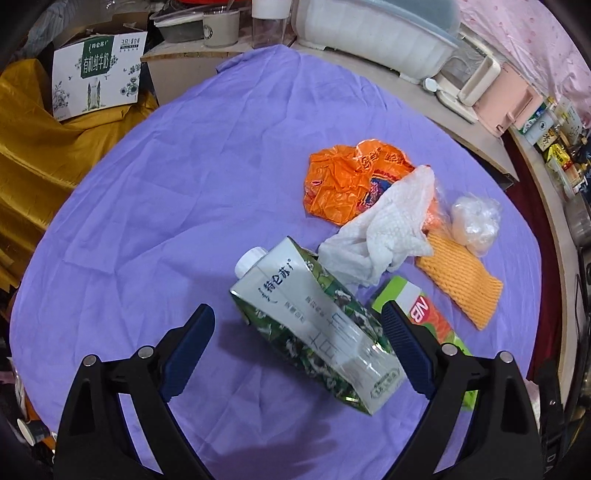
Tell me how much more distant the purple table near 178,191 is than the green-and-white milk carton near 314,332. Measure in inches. 2.4 inches
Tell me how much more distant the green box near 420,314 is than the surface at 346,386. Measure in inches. 1.5 inches
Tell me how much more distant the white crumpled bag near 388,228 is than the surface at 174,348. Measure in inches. 3.9 inches
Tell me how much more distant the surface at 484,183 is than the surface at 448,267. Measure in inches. 3.5 inches
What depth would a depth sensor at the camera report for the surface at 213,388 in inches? 5.1 inches
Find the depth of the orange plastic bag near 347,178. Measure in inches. 7.0 inches
